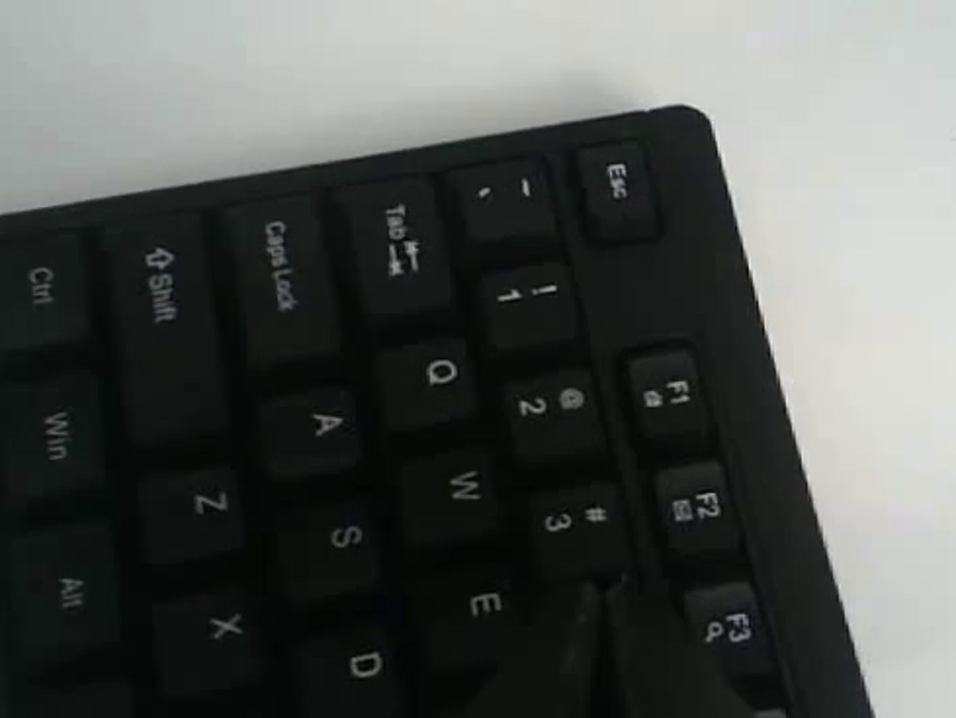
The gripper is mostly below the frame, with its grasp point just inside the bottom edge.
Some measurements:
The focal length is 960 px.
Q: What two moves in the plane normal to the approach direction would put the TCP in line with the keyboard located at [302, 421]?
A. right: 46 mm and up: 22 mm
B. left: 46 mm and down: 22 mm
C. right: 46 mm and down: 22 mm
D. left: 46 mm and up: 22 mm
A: D. left: 46 mm and up: 22 mm
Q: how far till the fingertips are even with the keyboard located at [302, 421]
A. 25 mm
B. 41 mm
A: B. 41 mm
